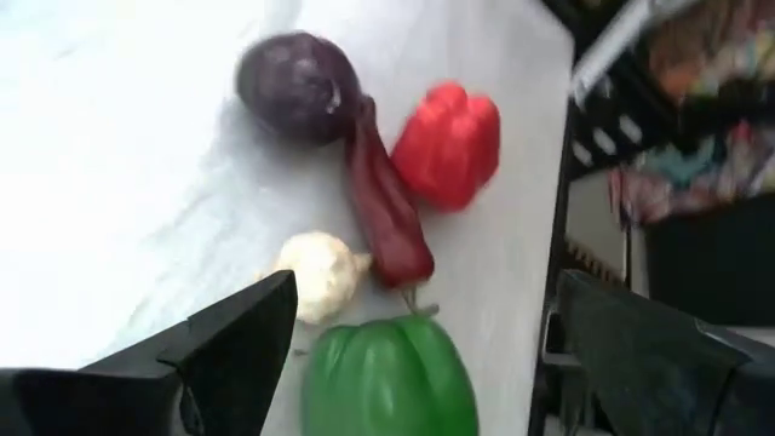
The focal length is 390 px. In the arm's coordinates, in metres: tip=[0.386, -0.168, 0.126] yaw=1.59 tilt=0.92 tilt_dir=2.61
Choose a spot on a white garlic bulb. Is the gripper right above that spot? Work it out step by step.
White garlic bulb: at (317, 271)
Going straight down, the gripper lands at: (274, 335)
Gap right in the image: about 0.003 m
Gap up in the image: about 0.025 m
Image right, in the arm's axes = (cos(yaw), sin(yaw)) = (cos(1.59), sin(1.59)) = (-0.019, 1.000)
Image up, in the arm's axes = (-sin(yaw), cos(yaw)) = (-1.000, -0.019)
Move = gap right * image right + gap up * image up = 0.003 * (-0.019, 1.000) + 0.025 * (-1.000, -0.019) = (-0.025, 0.003) m
New position = tip + move = (0.386, -0.168) + (-0.025, 0.003) = (0.361, -0.165) m
Distance to move = sqrt((-0.025)^2 + 0.003^2) = 0.025 m
Lined up (within 0.02 m)? 0.025 >= 0.02, so no
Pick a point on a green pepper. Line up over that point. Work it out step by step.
Green pepper: at (388, 382)
Going straight down, the gripper lands at: (274, 335)
Gap right in the image: about 0.026 m
Gap up in the image: about -0.022 m
Image right, in the arm's axes = (cos(yaw), sin(yaw)) = (cos(1.59), sin(1.59)) = (-0.019, 1.000)
Image up, in the arm's axes = (-sin(yaw), cos(yaw)) = (-1.000, -0.019)
Move = gap right * image right + gap up * image up = 0.026 * (-0.019, 1.000) + (-0.022) * (-1.000, -0.019) = (0.022, 0.026) m
New position = tip + move = (0.386, -0.168) + (0.022, 0.026) = (0.408, -0.142) m
Distance to move = sqrt(0.022^2 + 0.026^2) = 0.034 m
Lined up before the move (within 0.02 m)? 0.034 >= 0.02, so no
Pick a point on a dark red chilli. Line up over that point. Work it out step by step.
Dark red chilli: at (384, 206)
Going straight down, the gripper lands at: (274, 335)
Gap right in the image: about 0.044 m
Gap up in the image: about 0.072 m
Image right, in the arm's axes = (cos(yaw), sin(yaw)) = (cos(1.59), sin(1.59)) = (-0.019, 1.000)
Image up, in the arm's axes = (-sin(yaw), cos(yaw)) = (-1.000, -0.019)
Move = gap right * image right + gap up * image up = 0.044 * (-0.019, 1.000) + 0.072 * (-1.000, -0.019) = (-0.073, 0.043) m
New position = tip + move = (0.386, -0.168) + (-0.073, 0.043) = (0.313, -0.125) m
Distance to move = sqrt((-0.073)^2 + 0.043^2) = 0.085 m
Lined up before the move (within 0.02 m)? 0.085 >= 0.02, so no
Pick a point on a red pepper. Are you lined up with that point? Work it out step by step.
Red pepper: at (448, 143)
Going straight down, the gripper lands at: (274, 335)
Gap right in the image: about 0.065 m
Gap up in the image: about 0.104 m
Image right, in the arm's axes = (cos(yaw), sin(yaw)) = (cos(1.59), sin(1.59)) = (-0.019, 1.000)
Image up, in the arm's axes = (-sin(yaw), cos(yaw)) = (-1.000, -0.019)
Move = gap right * image right + gap up * image up = 0.065 * (-0.019, 1.000) + 0.104 * (-1.000, -0.019) = (-0.105, 0.063) m
New position = tip + move = (0.386, -0.168) + (-0.105, 0.063) = (0.281, -0.105) m
Distance to move = sqrt((-0.105)^2 + 0.063^2) = 0.122 m
Lined up (within 0.02 m)? 0.122 >= 0.02, so no
